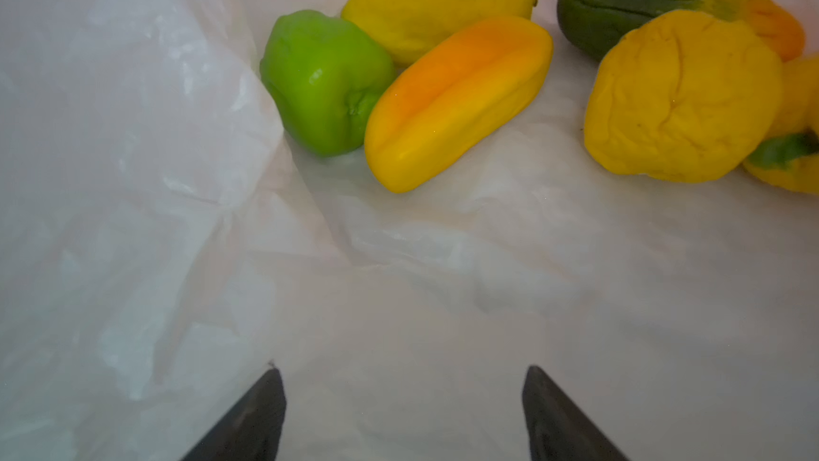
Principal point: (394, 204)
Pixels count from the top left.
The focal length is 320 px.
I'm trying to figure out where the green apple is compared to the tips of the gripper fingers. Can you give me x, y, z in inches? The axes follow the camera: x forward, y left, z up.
2.8, 1.4, 4.5
